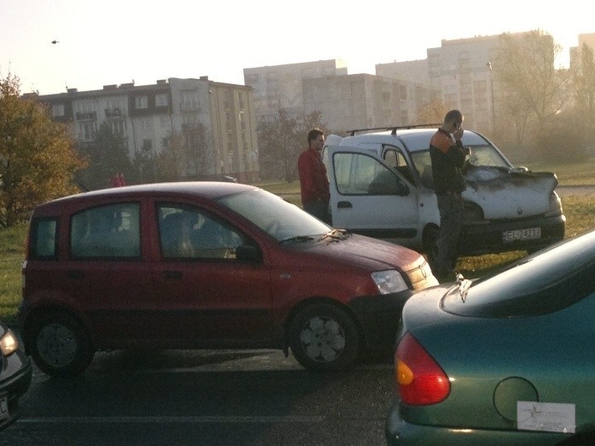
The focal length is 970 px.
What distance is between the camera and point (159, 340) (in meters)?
8.67

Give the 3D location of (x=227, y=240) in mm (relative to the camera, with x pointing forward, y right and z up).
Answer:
(8533, -615, -151)

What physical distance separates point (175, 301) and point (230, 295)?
0.52m

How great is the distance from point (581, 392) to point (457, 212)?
28.4 ft

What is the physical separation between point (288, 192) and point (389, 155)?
37688mm

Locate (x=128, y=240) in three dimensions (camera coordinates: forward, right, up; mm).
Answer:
(8803, -1531, -156)

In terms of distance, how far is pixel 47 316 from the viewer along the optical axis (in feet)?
29.7

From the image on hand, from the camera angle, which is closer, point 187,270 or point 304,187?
point 187,270

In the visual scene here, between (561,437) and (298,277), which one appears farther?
(298,277)

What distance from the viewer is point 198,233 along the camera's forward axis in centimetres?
864

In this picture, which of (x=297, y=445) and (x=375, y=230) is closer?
(x=297, y=445)

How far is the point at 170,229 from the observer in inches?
343

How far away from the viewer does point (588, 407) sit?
367 cm

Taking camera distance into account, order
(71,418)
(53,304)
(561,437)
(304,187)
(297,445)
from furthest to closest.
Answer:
(304,187), (53,304), (71,418), (297,445), (561,437)

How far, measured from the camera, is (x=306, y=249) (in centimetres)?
841

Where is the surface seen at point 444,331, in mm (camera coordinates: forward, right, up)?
(4109, 618, -457)

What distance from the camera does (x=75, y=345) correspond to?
29.2ft

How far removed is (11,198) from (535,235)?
26.8 metres

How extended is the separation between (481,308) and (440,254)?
8.15 m

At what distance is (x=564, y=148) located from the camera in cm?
6283

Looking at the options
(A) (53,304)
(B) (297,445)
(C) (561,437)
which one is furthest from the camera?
(A) (53,304)

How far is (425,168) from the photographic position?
14.2 metres

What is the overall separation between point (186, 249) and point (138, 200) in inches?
26.3
